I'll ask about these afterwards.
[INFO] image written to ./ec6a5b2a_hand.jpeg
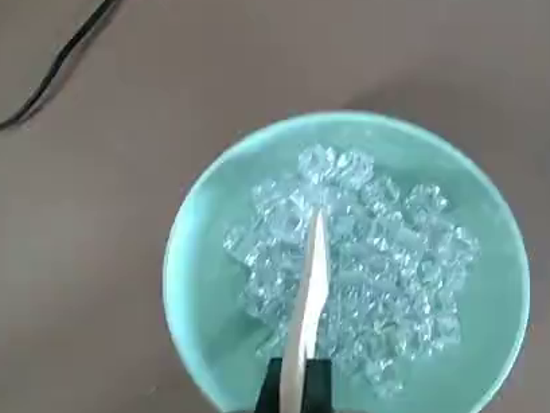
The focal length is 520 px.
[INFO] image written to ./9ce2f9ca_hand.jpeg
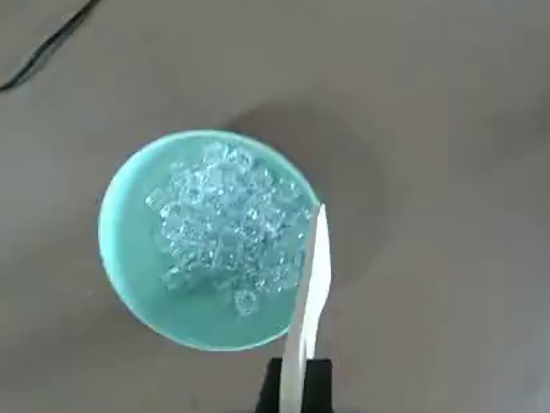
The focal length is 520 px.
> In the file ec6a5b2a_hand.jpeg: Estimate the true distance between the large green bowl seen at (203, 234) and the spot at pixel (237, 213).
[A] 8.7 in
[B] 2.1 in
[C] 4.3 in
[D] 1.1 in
D
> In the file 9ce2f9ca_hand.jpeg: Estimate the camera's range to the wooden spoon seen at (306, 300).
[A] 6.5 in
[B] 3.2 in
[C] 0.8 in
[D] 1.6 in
A
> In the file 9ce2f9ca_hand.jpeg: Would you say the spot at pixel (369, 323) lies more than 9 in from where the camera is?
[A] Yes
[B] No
A
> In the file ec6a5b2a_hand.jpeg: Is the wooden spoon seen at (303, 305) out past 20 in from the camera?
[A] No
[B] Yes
A
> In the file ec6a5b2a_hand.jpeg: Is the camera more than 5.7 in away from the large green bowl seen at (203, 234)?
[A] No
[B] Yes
B
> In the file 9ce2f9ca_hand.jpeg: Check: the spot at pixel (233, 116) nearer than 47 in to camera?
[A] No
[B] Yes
B
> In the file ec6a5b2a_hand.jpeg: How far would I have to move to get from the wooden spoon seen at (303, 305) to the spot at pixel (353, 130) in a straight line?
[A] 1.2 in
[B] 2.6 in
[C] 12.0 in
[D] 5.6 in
D
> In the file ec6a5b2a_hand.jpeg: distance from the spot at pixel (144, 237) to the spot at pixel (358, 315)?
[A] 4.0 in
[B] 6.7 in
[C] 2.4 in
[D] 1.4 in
B
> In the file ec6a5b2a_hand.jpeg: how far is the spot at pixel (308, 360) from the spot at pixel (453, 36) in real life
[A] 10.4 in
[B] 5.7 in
A
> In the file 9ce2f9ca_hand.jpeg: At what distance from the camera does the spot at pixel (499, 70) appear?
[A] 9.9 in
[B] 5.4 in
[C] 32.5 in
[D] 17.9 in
D
